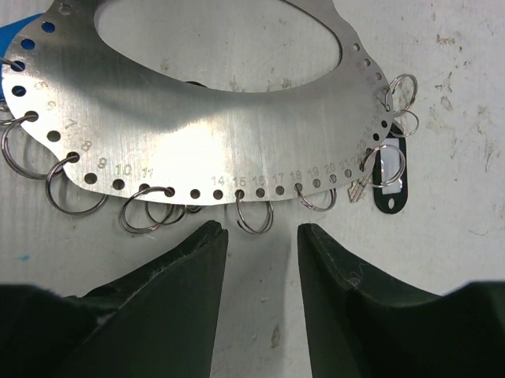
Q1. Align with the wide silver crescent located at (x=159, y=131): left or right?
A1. Left.

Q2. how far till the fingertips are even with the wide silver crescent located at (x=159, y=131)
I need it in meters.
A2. Approximately 0.028m.

